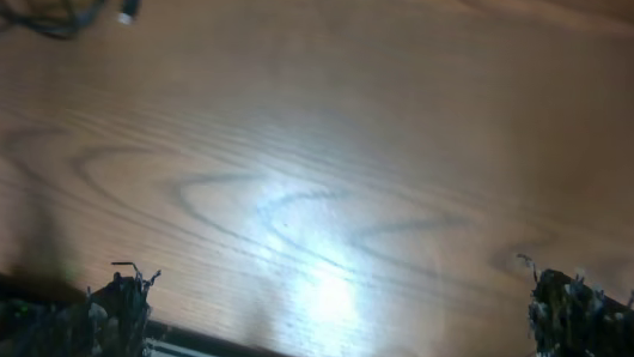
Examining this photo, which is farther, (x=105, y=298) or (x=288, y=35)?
(x=288, y=35)

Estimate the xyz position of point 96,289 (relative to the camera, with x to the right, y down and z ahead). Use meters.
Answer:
(-0.254, 0.127, 0.456)

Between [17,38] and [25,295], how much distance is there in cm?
29.1

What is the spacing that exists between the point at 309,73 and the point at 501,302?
0.954 ft

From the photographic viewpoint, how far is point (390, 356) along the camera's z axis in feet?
1.358

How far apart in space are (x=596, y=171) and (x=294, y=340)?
13.46 inches

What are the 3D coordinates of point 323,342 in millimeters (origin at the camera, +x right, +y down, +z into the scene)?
(8, 176, 423)

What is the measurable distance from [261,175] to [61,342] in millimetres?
322

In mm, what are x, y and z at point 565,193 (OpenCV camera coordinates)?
(226, 14, 344)

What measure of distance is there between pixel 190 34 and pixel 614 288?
46.7 cm

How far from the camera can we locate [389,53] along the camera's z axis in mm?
341

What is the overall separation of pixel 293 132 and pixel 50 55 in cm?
26.1

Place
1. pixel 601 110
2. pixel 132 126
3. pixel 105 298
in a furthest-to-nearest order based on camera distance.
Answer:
pixel 132 126 > pixel 601 110 > pixel 105 298

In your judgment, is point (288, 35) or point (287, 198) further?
point (287, 198)

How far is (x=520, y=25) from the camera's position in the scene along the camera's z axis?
1.043 feet

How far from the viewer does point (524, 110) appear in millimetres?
333

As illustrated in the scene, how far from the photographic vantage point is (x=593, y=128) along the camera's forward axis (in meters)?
0.327

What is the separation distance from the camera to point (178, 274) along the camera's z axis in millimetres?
433

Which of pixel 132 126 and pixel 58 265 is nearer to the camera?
pixel 132 126

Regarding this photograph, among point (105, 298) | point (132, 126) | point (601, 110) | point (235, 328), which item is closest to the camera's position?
point (105, 298)

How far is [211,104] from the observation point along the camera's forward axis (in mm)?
380

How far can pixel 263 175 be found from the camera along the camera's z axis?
15.30 inches

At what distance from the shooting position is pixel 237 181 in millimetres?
395
